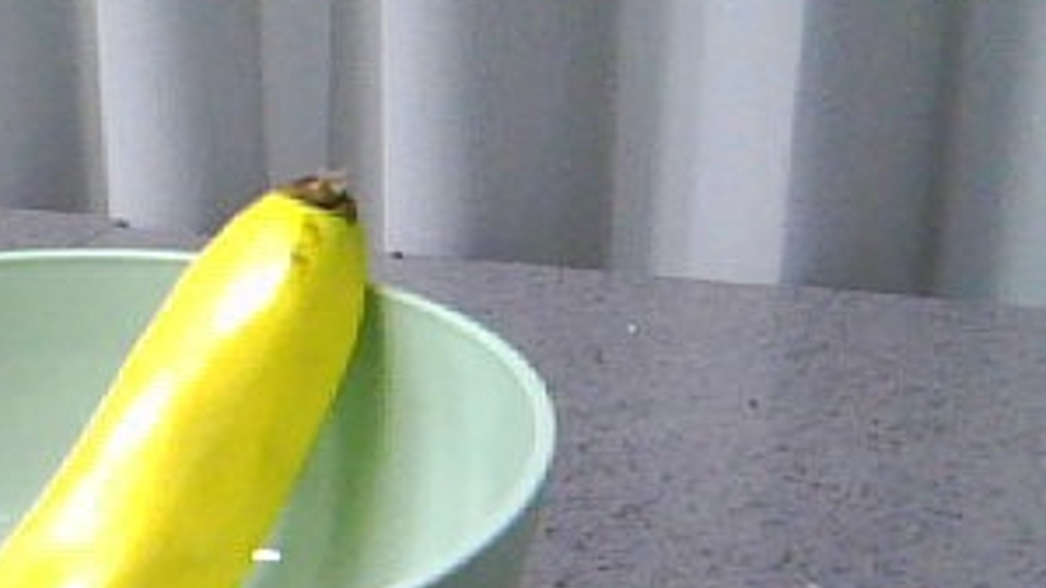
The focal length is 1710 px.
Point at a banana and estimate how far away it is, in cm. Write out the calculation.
Pixel: (127, 558)
Opposite edges: (82, 434), (245, 566)
Size in the image = √((245 − 82)² + (566 − 434)²) = 210 px
Actual size ≈ 4.2 cm
Distance = focal length × actual size ÷ size in the image = 1710 × 4.2 ÷ 210 = 34.2 cm
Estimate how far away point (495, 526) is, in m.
0.248
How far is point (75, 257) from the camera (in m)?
0.383
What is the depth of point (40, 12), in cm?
77.5
